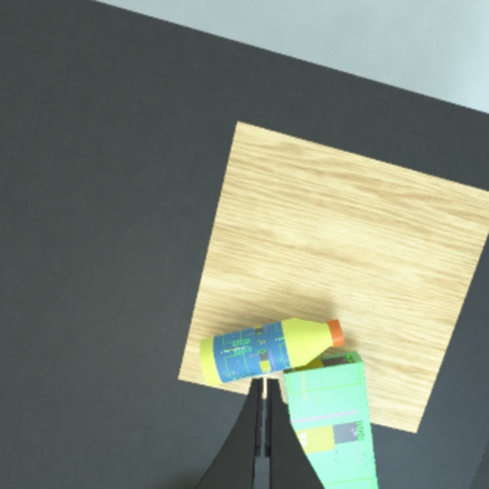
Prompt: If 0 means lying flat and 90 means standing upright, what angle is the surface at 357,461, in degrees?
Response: 0

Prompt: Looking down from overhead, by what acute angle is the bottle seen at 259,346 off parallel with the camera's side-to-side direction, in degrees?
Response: 14

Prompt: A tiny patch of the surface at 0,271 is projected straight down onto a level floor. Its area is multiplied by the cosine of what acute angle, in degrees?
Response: 0

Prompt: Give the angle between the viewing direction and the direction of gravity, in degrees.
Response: 6

